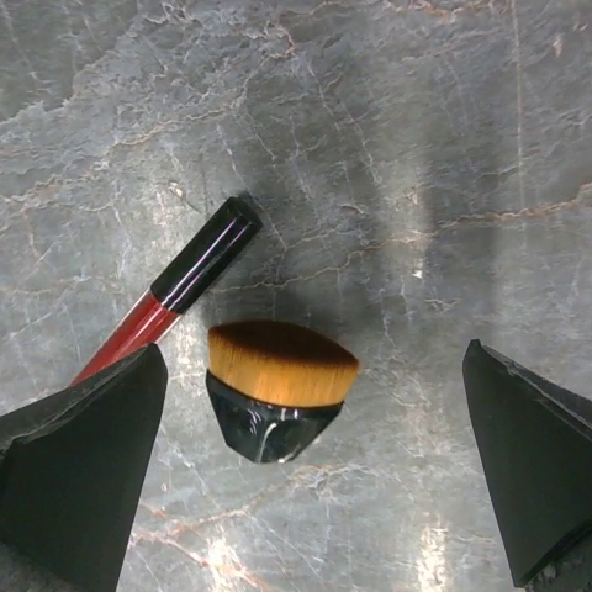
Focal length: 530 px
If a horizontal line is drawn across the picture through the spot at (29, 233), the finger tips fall below it.
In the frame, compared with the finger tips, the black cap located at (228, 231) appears higher.
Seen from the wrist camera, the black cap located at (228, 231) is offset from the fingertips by 1 inch to the left.
